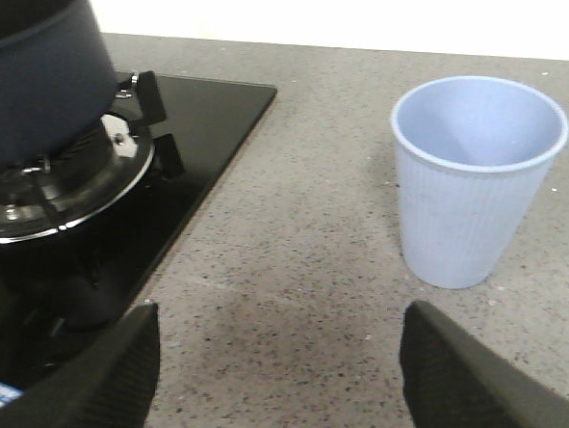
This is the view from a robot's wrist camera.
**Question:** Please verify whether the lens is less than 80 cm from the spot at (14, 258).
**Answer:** yes

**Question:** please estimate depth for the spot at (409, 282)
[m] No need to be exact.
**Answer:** approximately 0.30 m

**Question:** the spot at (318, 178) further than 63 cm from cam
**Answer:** no

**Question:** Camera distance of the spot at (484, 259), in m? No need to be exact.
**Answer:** approximately 0.27 m

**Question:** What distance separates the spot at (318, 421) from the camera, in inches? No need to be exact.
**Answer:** approximately 10 in

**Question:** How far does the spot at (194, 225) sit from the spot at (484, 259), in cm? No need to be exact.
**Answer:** approximately 21 cm

